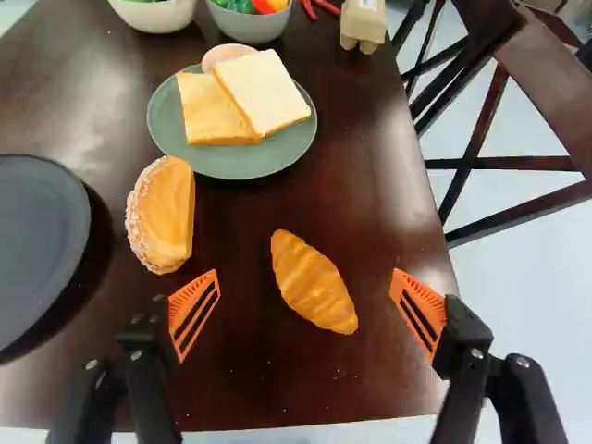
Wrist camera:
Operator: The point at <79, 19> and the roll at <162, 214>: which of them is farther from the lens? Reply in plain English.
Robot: That's the point at <79, 19>.
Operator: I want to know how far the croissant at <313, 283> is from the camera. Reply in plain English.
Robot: Close to 23.3 centimeters.
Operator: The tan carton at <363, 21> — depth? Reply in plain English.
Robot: 42.5 centimeters, roughly.
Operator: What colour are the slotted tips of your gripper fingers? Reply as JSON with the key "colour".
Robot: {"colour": "orange"}
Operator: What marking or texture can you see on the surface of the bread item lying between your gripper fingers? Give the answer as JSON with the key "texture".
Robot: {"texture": "diagonal ridges"}
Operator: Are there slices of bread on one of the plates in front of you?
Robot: Yes, there are.
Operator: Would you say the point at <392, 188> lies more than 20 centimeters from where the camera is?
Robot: yes
